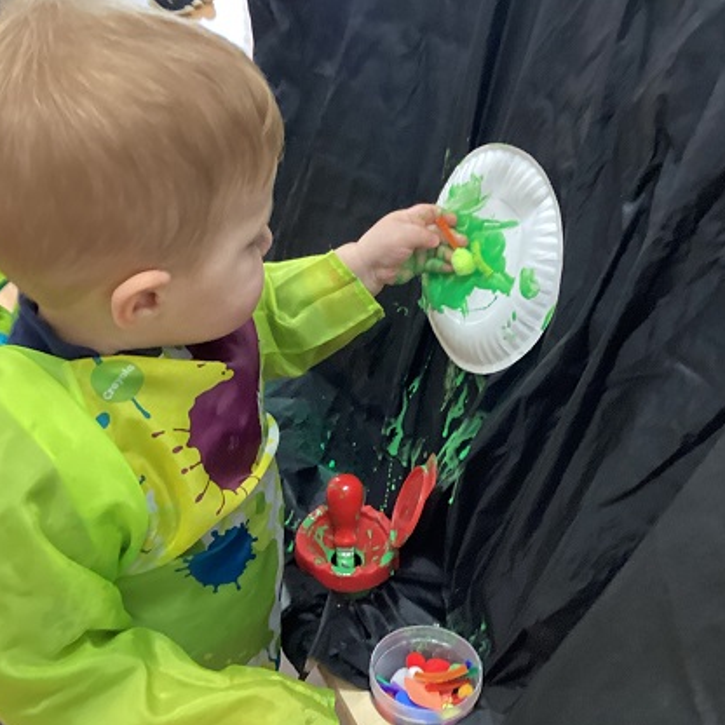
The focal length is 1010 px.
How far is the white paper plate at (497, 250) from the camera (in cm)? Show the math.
Edge pixels: (516, 147), (471, 374)
Real span ≈ 17.3 cm
Apparent span = √((516 − 471)² + (374 − 147)²) = 231 px
Depth = focal length × real span / apparent span = 1010 × 17.3 / 231 = 75.6 cm
